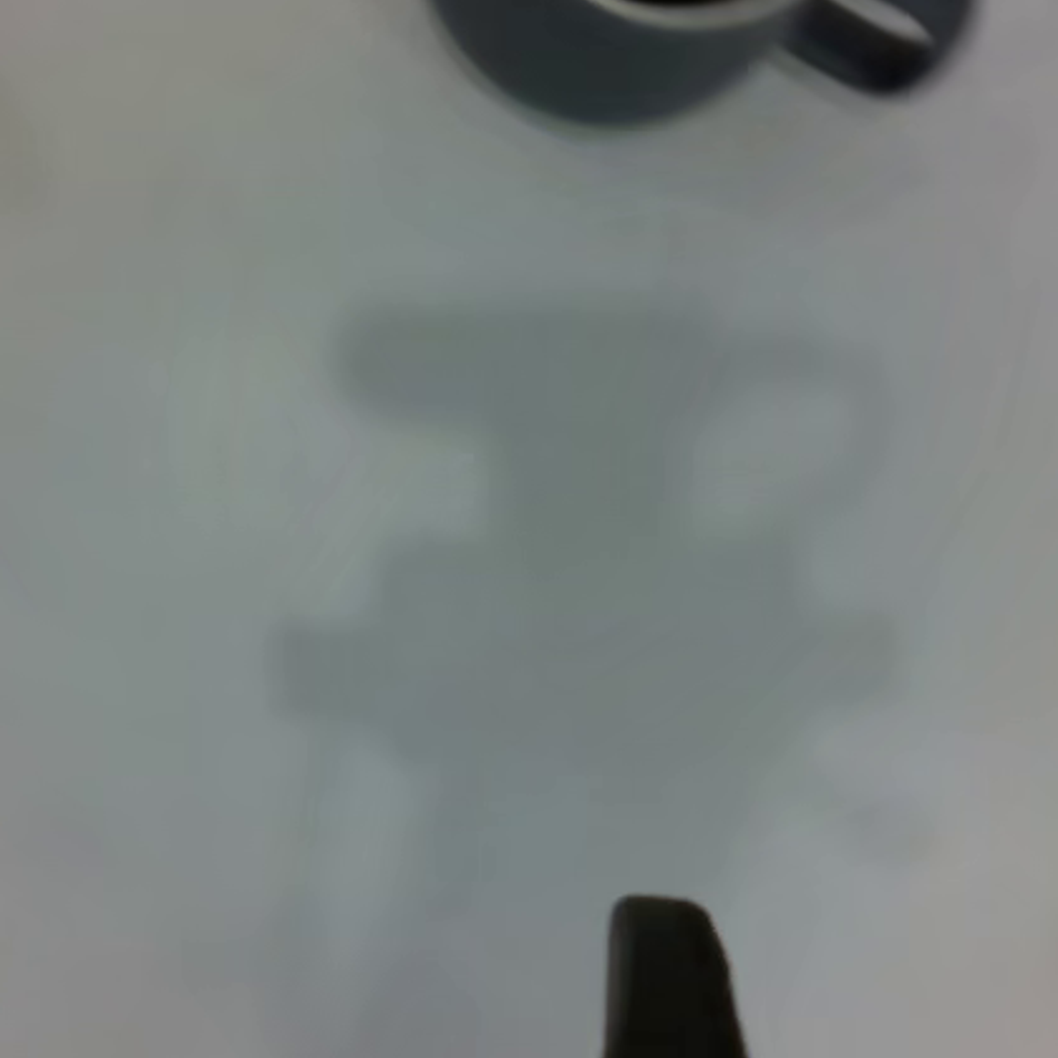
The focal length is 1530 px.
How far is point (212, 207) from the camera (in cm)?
38.5
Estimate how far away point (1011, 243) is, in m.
0.41
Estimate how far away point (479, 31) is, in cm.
36.2
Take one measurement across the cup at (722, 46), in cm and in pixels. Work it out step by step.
Physical size ≈ 13.0 cm
Edge pixels: (459, 46), (955, 46)
Size in pixels = 955 − 459 = 496 px
